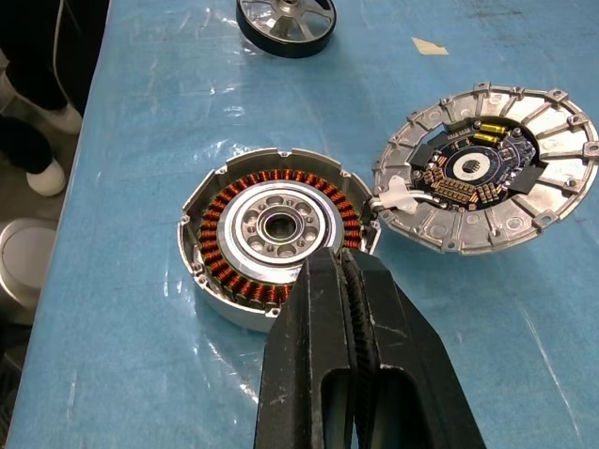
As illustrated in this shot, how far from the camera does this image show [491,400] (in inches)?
6.86

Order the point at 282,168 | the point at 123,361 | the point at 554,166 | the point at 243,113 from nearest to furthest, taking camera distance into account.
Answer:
the point at 554,166, the point at 123,361, the point at 282,168, the point at 243,113

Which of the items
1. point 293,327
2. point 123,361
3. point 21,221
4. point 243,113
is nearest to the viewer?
point 293,327

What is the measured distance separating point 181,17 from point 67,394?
0.342 metres

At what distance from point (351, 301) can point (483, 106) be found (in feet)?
0.510

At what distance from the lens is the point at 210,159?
0.255 metres

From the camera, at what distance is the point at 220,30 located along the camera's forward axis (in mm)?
348

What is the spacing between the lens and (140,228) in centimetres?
22.3

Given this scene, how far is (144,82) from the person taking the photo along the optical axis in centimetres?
30.4

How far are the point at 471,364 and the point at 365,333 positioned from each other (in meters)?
0.144

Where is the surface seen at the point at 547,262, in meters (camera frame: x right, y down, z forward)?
(0.144, 0.022, 0.216)

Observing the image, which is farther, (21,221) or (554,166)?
(21,221)

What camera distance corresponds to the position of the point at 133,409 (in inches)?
6.67

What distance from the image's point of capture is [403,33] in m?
0.351

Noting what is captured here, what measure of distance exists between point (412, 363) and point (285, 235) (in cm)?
12.9

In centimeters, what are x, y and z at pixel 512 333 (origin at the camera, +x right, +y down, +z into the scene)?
(11.0, 5.7, 19.2)

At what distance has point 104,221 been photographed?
225 mm

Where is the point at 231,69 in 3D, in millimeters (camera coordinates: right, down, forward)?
(-57, -131, 314)

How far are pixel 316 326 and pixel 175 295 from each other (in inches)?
5.98

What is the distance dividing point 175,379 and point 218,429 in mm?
31

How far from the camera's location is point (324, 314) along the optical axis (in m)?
0.069

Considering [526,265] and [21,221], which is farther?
[21,221]

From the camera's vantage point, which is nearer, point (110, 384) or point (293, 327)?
point (293, 327)
